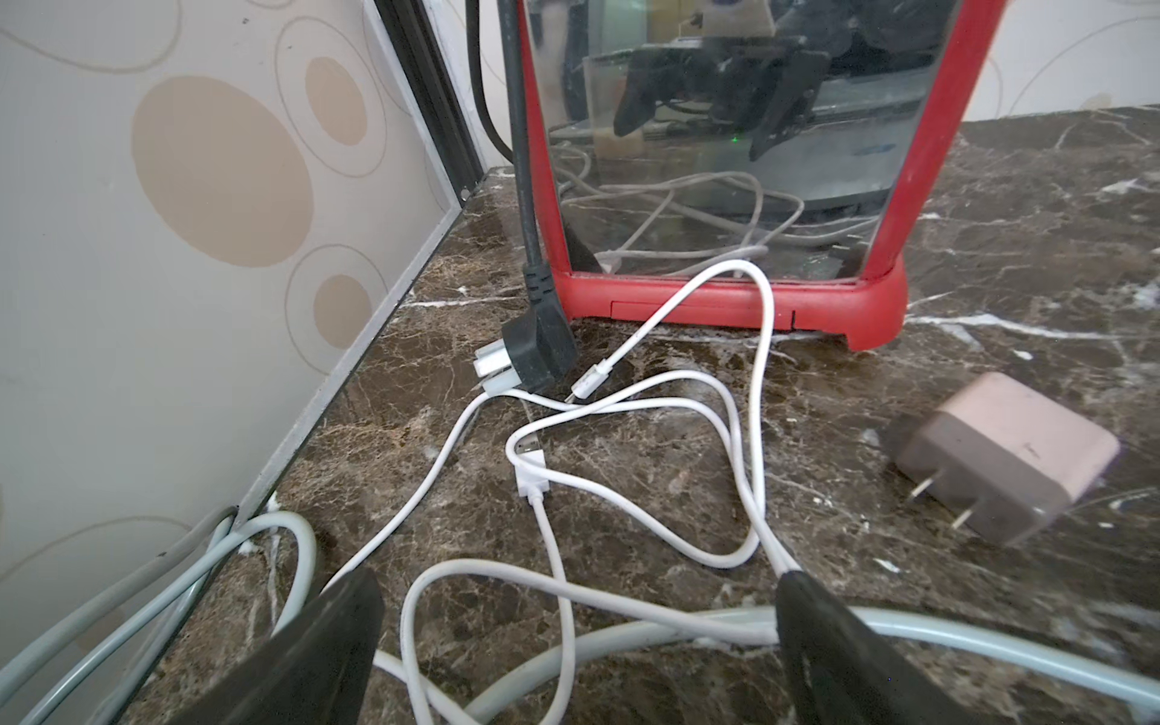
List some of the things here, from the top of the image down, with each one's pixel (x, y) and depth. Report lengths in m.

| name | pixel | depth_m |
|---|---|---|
| red appliance | [867, 306] | 0.173 |
| black power plug | [539, 344] | 0.194 |
| pink charger | [1005, 457] | 0.136 |
| gray cable | [165, 634] | 0.192 |

